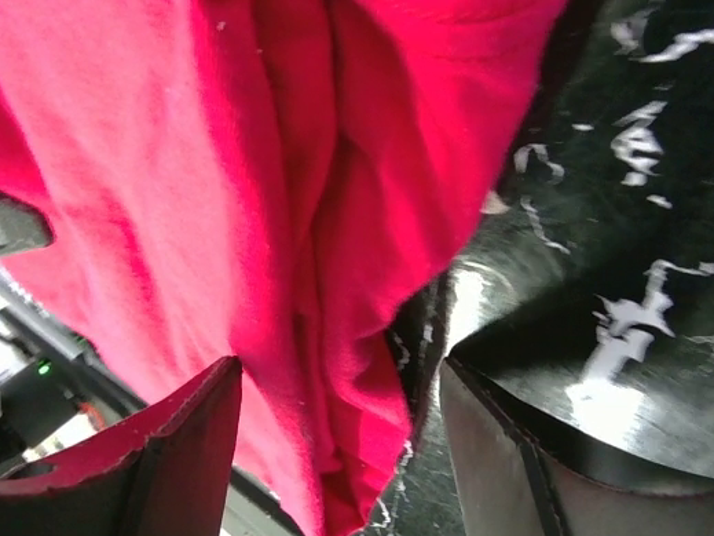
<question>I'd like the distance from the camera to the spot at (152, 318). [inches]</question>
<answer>Its depth is about 7.5 in.</answer>
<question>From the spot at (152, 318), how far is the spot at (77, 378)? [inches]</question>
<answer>approx 13.0 in</answer>
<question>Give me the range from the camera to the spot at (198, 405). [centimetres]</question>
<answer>It's about 10.6 cm away.</answer>
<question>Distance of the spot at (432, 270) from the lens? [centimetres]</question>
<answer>About 11.7 cm from the camera.</answer>
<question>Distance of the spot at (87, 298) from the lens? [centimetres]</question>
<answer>Depth: 22.0 cm.</answer>
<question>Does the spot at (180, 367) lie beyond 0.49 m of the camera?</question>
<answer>nope</answer>
